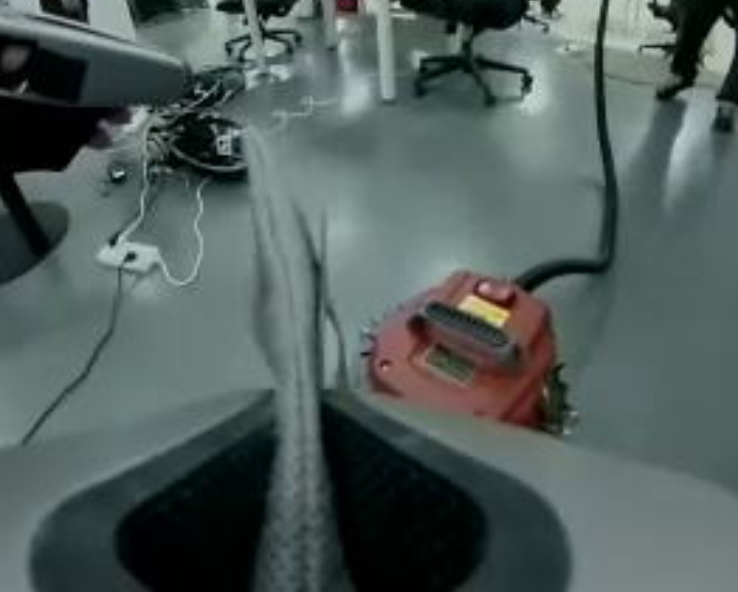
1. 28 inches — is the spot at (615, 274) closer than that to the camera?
Nope.
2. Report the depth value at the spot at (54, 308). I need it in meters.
About 1.194 meters.
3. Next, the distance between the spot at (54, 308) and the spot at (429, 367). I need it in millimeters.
About 1269 millimeters.
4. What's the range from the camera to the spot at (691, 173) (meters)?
About 1.529 meters.
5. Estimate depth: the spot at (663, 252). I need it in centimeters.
About 124.7 centimeters.
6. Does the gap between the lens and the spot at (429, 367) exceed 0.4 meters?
Yep.
